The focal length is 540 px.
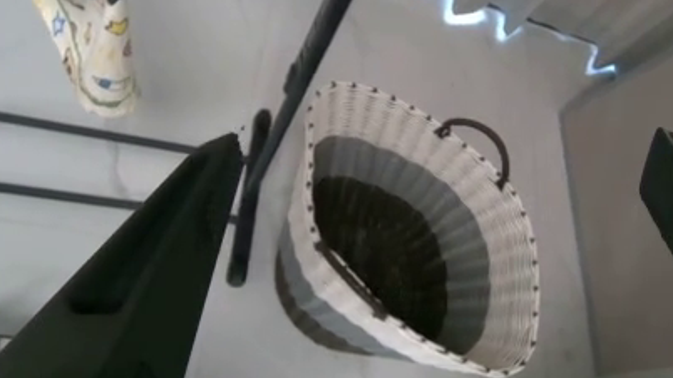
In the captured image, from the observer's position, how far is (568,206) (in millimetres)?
1523

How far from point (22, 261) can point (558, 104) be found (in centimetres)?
145.9

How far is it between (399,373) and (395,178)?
449 millimetres

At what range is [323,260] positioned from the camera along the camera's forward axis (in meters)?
0.778

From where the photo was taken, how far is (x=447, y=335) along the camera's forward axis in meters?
1.071

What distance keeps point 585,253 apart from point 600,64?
0.716m

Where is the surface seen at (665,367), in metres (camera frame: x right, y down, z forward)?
(0.764, 0.418, 1.191)

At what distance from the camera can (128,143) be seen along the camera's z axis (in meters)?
1.207

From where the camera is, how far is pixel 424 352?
31.43 inches

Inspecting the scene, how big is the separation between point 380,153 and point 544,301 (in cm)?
68.8

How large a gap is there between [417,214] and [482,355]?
344mm

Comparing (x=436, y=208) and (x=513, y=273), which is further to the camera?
(x=436, y=208)

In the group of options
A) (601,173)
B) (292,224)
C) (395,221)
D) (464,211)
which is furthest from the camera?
(601,173)

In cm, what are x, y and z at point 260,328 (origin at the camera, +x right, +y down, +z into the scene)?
(-15.4, 28.8, 116.3)

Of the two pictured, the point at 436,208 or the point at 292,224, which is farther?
the point at 436,208

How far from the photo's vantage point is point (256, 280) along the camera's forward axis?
1.189m

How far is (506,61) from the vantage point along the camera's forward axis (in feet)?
5.360

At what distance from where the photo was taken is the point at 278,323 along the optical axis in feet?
3.854

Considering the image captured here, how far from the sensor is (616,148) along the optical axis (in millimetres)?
1421

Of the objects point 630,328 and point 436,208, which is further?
point 630,328

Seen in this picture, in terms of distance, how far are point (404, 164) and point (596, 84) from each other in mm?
1068

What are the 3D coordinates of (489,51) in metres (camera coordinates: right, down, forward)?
(0.477, -0.431, 1.628)

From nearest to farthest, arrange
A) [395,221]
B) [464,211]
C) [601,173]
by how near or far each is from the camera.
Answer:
[464,211] → [395,221] → [601,173]
